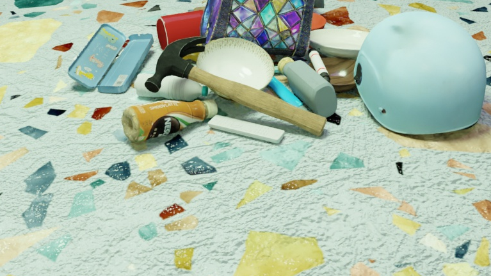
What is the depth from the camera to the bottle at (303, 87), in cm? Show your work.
Opposite edges: (283, 58), (334, 113)
Physical size across the view ≈ 14.0 cm
Size in pixels = √((334 - 283)² + (113 - 58)²) = 75 px
Focal length ≈ 590 px
Distance from the camera = focal length · physical size / size in pixels = 590 · 14.0 / 75 = 110.1 cm
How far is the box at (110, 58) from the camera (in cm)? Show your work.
Opposite edges: (142, 34), (105, 93)
Physical size across the view ≈ 14.3 cm
Size in pixels = √((142 - 105)² + (93 - 34)²) = 70 px
Distance from the camera = focal length · physical size / size in pixels = 590 · 14.3 / 70 = 120.5 cm
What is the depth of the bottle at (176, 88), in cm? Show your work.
Opposite edges: (133, 85), (210, 91)
Physical size across the view ≈ 14.4 cm
Size in pixels = √((210 - 133)² + (91 - 85)²) = 77 px
Distance from the camera = focal length · physical size / size in pixels = 590 · 14.4 / 77 = 110.3 cm
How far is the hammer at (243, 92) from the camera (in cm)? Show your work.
Opposite edges: (149, 77), (325, 124)
Physical size across the view ≈ 31.2 cm
Size in pixels = √((325 - 149)² + (124 - 77)²) = 182 px
Distance from the camera = focal length · physical size / size in pixels = 590 · 31.2 / 182 = 101.1 cm
